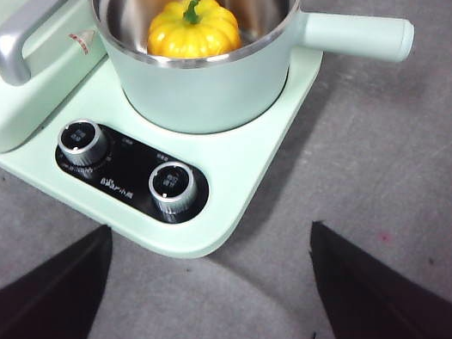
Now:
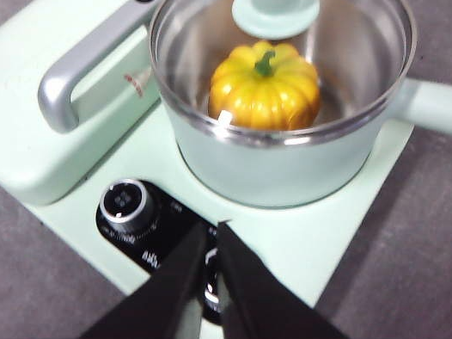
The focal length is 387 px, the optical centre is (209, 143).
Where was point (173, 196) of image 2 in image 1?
[123, 133]
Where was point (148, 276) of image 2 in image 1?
[107, 196]
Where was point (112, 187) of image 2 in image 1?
[67, 127]
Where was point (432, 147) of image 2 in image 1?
[341, 83]
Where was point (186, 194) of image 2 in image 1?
[135, 131]
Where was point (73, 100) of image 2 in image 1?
[24, 56]
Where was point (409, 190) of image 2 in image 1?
[323, 118]
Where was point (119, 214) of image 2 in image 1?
[76, 148]
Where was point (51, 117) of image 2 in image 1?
[5, 69]
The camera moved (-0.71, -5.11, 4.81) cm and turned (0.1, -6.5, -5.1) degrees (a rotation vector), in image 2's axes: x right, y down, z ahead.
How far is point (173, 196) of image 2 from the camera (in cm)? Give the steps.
Match in image 1: (123, 133)
Lens distortion: small
Corrected for the turn = (123, 133) rotated by (-0.1, 6.5, 5.1) degrees = (169, 128)
Parallax in y = 128 - 196 = -68 px
Pixels from centre = 128 - 143 = -15 px
Depth = (focal length * move down - pixels from centre * move ahead) / parallax = (387 * (-5.11) - (-15) * 4.81) / (-68) = (-1977.57 - (-72.15)) / (-68) = -1905.42 / (-68) = 28.0 cm
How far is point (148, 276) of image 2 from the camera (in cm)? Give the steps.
Match in image 1: (107, 196)
Lens distortion: small
Corrected for the turn = (107, 196) rotated by (-0.1, 6.5, 5.1) degrees = (149, 188)
Parallax in y = 188 - 276 = -88 px
Pixels from centre = 188 - 143 = 45 px
Depth = (focal length * move down - pixels from centre * move ahead) / parallax = (387 * (-5.11) - 45 * 4.81) / (-88) = (-1977.57 - 216.45) / (-88) = -2194.02 / (-88) = 24.9 cm
